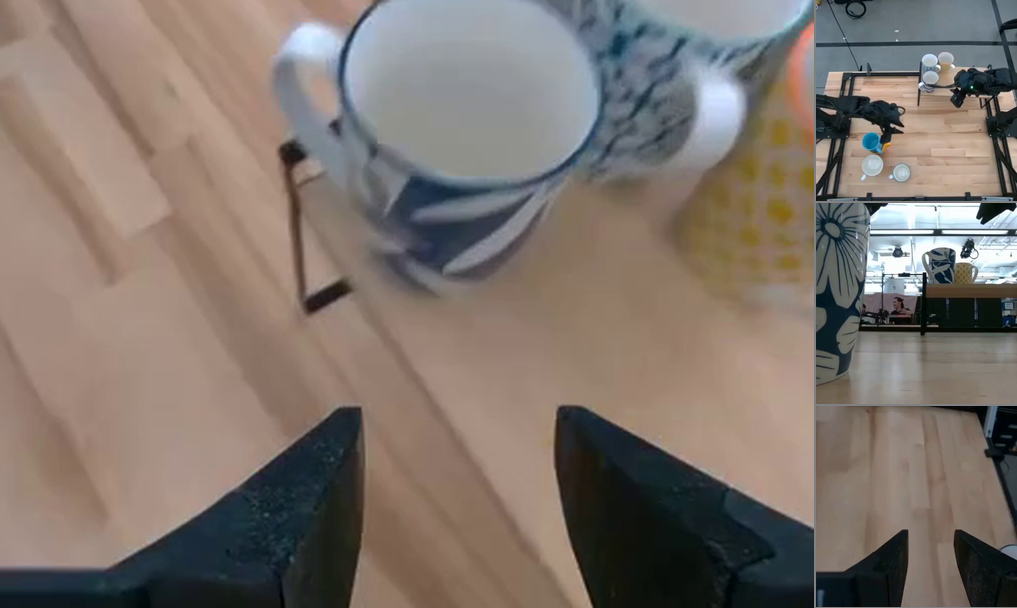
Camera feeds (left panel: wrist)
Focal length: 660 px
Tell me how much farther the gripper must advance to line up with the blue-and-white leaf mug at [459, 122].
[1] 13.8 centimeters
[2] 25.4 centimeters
1
